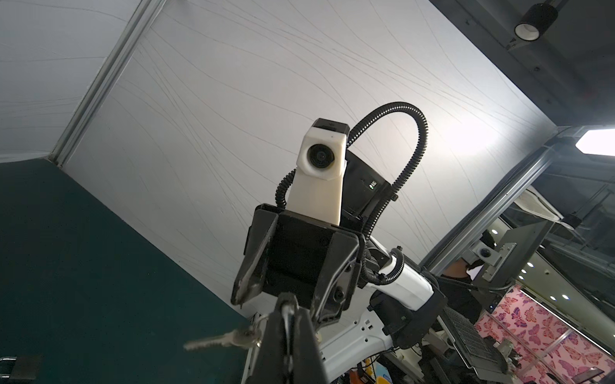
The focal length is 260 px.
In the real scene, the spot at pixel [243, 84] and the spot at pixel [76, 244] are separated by 52.9 cm, point to point.
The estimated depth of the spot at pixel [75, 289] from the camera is 46.5 cm.
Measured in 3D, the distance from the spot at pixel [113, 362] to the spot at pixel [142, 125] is 54.2 cm.
